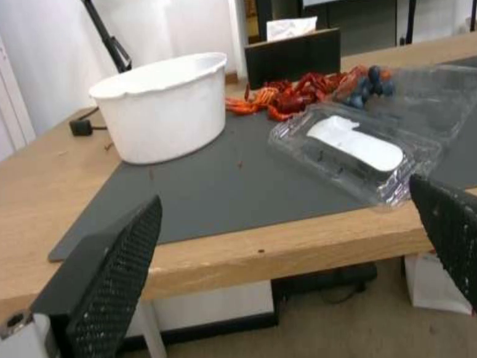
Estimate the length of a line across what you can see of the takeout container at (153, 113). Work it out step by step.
True size ≈ 18.3 cm
Opposite edges: (108, 128), (224, 91)
Size in pixels = √((224 - 108)² + (128 - 91)²) = 122 px
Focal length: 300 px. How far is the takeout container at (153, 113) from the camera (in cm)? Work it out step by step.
Distance = focal length × true size / size in pixels = 300 × 18.3 / 122 = 45.0 cm
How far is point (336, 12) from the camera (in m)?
2.632
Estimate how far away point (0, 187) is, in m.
0.503
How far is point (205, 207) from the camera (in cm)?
34.0
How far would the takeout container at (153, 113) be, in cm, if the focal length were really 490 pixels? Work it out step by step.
Distance = focal length × true size / size in pixels = 490 × 18.3 / 122 = 73.5 cm
